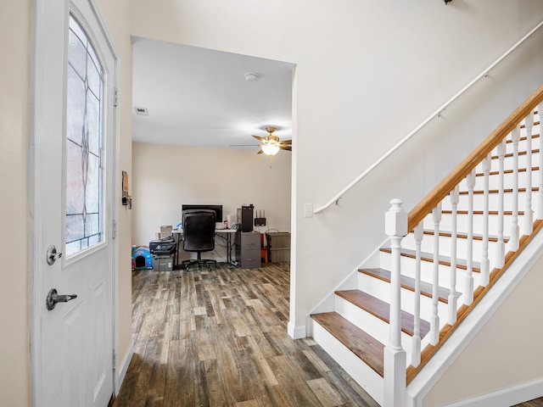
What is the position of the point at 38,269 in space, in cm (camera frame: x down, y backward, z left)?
(19, -79, 69)

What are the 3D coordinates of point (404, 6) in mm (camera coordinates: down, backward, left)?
(-1910, -2604, -1285)

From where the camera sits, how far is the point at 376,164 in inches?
93.3

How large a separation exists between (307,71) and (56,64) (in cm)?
192

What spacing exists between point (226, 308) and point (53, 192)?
2.51 meters

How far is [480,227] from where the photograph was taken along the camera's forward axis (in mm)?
2180

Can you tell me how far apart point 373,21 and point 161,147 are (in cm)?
451

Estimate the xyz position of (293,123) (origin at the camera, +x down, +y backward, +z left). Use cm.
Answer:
(-71, -237, -20)

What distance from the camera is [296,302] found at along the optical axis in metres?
2.33

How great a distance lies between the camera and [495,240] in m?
1.77

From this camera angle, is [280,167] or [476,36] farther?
[280,167]

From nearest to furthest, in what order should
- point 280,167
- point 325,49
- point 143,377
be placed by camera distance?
point 143,377, point 325,49, point 280,167

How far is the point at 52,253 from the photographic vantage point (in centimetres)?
89

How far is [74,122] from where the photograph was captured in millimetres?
1135

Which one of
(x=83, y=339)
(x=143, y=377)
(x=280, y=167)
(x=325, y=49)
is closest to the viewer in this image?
(x=83, y=339)

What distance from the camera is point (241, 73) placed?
2.62 meters

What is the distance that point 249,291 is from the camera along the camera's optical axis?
375 centimetres

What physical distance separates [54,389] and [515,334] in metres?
2.19

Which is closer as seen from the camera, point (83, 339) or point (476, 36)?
point (83, 339)

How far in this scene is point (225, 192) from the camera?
5.96 meters

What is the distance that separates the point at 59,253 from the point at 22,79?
56cm

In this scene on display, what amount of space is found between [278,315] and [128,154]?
2118mm

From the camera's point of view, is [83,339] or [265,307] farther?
[265,307]
